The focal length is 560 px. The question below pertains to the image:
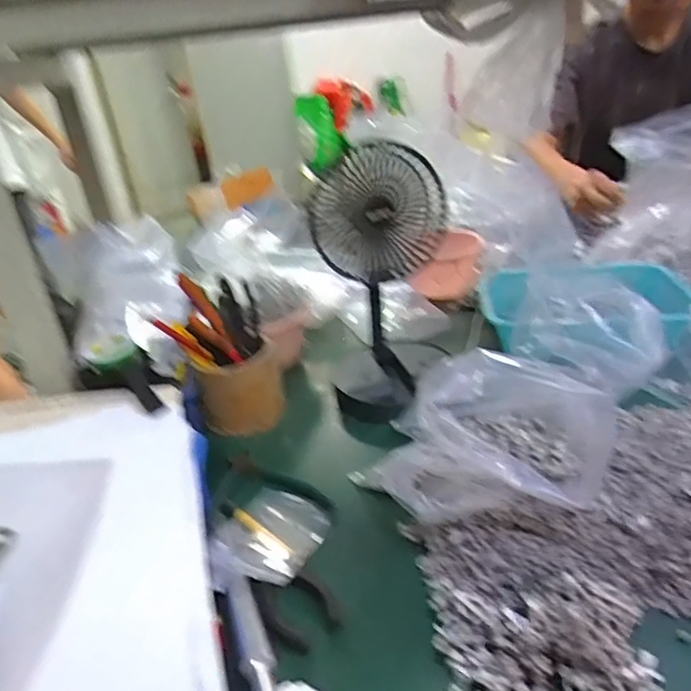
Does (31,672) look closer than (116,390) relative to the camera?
Yes

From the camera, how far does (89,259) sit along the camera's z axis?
727 mm

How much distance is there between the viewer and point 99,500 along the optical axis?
17.01 inches

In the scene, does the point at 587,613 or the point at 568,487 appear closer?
the point at 587,613

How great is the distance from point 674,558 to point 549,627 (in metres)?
0.126

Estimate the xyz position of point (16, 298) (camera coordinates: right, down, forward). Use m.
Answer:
(-0.284, -0.041, 0.485)

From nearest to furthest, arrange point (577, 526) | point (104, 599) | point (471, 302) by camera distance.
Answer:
1. point (104, 599)
2. point (577, 526)
3. point (471, 302)

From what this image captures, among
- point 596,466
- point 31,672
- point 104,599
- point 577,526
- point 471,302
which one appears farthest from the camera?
point 471,302

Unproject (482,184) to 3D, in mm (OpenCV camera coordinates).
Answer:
(242, -285, 995)

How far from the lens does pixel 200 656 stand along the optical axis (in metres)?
0.325

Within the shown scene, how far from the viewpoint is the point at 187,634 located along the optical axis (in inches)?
13.29

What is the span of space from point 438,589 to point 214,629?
19.0cm

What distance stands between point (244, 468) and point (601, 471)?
0.354m

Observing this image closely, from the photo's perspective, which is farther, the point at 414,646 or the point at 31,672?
the point at 414,646

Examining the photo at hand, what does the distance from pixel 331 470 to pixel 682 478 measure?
325 millimetres

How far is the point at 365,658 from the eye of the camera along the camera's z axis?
0.406 meters

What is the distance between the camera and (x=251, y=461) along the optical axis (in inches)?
24.18

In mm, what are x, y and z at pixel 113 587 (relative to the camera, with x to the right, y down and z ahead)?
(-153, 160, 371)

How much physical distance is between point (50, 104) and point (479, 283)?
2.072 ft

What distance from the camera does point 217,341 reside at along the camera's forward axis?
0.610 metres

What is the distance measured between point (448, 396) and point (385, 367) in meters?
0.268

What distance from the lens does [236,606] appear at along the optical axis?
17.27 inches

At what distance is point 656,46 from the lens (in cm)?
90.2
